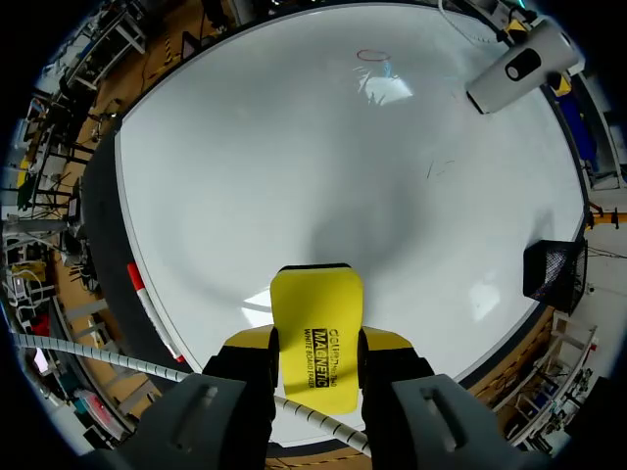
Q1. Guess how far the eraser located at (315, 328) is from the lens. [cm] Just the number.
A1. 9.4

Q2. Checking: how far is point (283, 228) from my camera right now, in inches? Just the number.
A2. 7.1

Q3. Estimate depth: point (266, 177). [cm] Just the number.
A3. 18.0

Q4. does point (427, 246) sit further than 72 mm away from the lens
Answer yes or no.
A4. yes

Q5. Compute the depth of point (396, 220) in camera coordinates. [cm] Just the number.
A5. 17.9

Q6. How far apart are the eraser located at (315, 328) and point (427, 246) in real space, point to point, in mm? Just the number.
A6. 141

